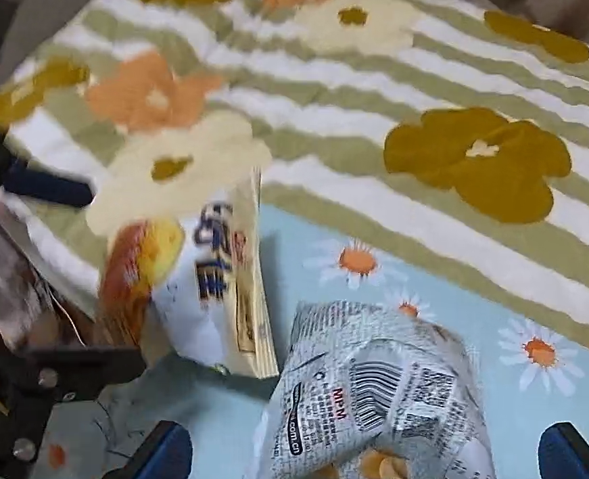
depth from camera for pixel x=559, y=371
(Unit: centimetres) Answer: About 20.5 cm from the camera.
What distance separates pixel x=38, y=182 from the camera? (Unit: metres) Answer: Estimated at 0.181 m.
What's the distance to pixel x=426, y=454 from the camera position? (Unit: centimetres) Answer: 13.5 cm from the camera.
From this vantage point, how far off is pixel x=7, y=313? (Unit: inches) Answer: Pixel x=7, y=313 sits about 37.7 in away.
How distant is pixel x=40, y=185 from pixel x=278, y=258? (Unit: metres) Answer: Just about 0.157 m.
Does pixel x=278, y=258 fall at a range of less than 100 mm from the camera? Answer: no
